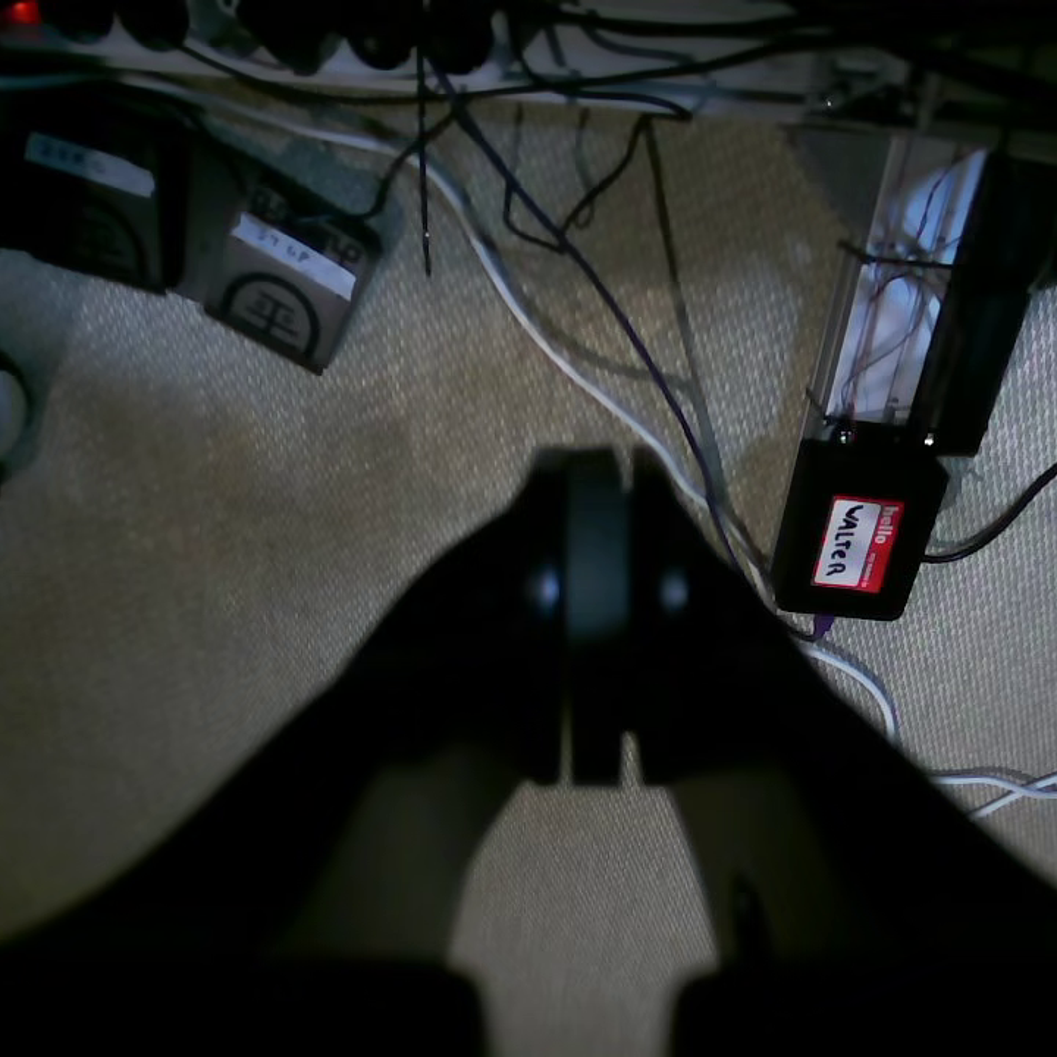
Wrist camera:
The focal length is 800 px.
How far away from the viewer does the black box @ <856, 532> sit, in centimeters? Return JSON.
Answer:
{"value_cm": 47.3}
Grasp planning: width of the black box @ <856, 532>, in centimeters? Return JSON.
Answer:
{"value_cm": 8.7}
